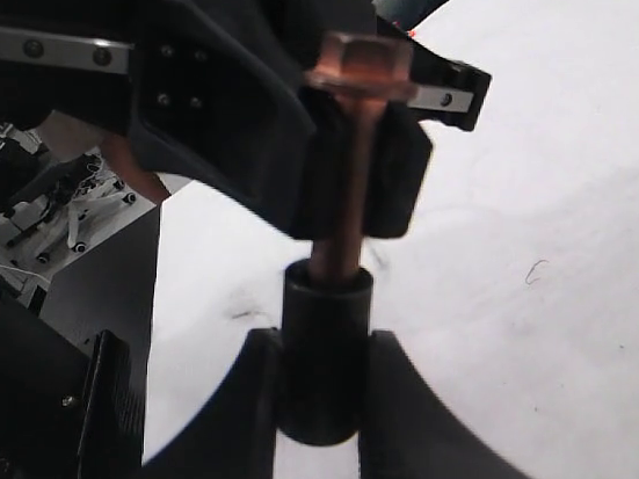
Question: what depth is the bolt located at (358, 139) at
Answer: 3.7 in

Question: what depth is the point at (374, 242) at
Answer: 15.6 in

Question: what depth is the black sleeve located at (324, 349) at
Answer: 4.2 in

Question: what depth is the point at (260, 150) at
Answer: 4.0 in

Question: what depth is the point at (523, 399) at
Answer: 9.9 in

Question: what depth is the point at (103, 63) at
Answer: 4.5 in

